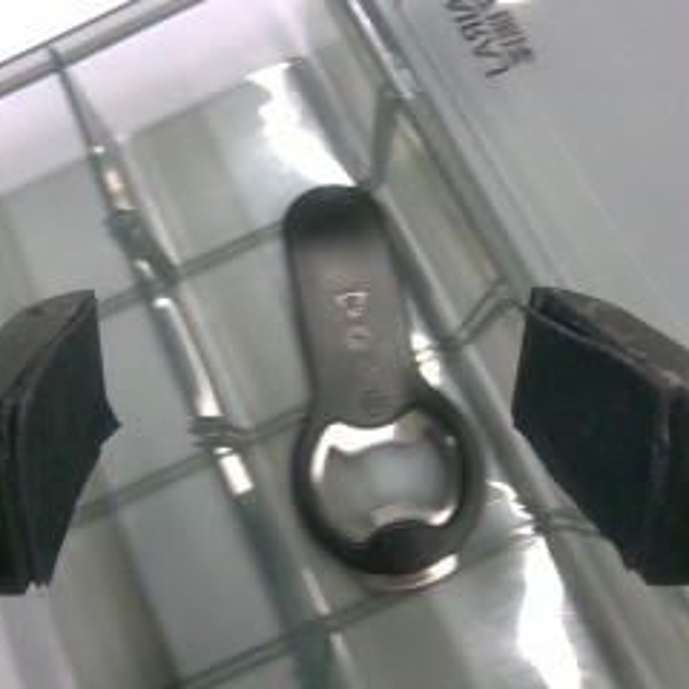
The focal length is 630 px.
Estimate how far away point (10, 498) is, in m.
0.070
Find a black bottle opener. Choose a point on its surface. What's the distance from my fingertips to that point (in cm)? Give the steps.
Where the fingertips would meet: pixel (315, 380), depth ≈ 11.2 cm
Black bottle opener: pixel (374, 403), depth ≈ 15.0 cm
Forward = object depth - fingertip depth = 15.0 - 11.2 = 3.8 cm
Right of the fingertips ≈ 1.7 cm
Down from the fingertips ≈ 0.8 cm
Straight-line distance = √(forward² + right² + down²) = √(3.8² + 1.7² + 0.8²) = 4.2 cm
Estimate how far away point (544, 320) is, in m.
0.092
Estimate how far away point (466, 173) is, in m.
0.161
